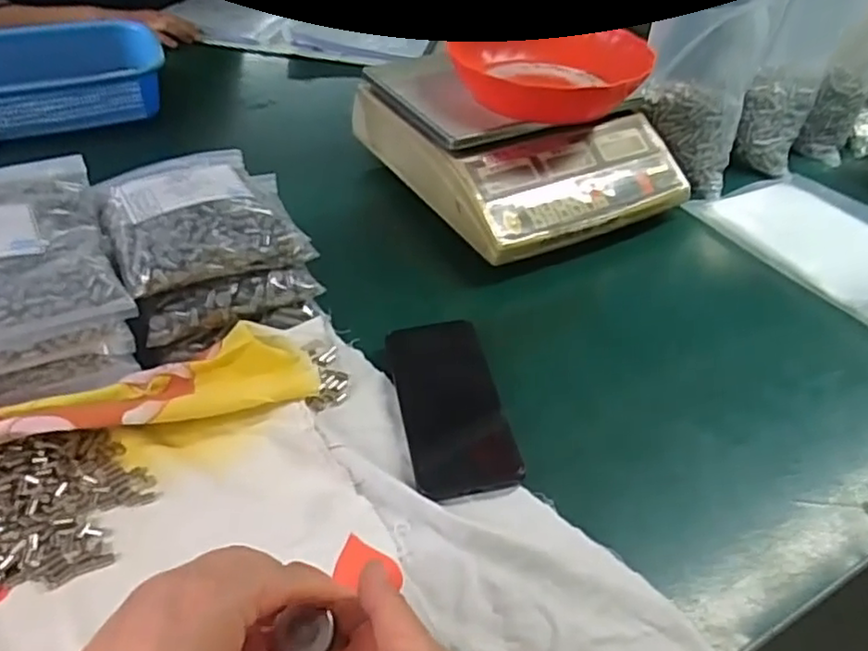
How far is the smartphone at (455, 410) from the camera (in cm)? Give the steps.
Edges: (433, 323), (474, 494)
Real size across the line of sight: about 13.4 cm
Size in the image = sqrt((474 - 433)^2 + (494 - 323)^2) = 176 px
Focal length: about 660 px
Distance from the camera = focal length * real size / size in the image = 660 * 13.4 / 176 = 50.2 cm
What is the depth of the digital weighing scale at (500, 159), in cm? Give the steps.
Edges: (351, 108), (690, 197)
Real size across the line of sight: about 39.1 cm
Size in the image = sqrt((690 - 351)^2 + (197 - 108)^2) = 350 px
Distance from the camera = focal length * real size / size in the image = 660 * 39.1 / 350 = 73.7 cm
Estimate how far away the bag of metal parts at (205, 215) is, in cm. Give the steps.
Edges: (108, 240), (283, 203)
Real size across the line of sight: about 15.2 cm
Size in the image = sqrt((283 - 108)^2 + (240 - 203)^2) = 179 px
Distance from the camera = focal length * real size / size in the image = 660 * 15.2 / 179 = 56.0 cm
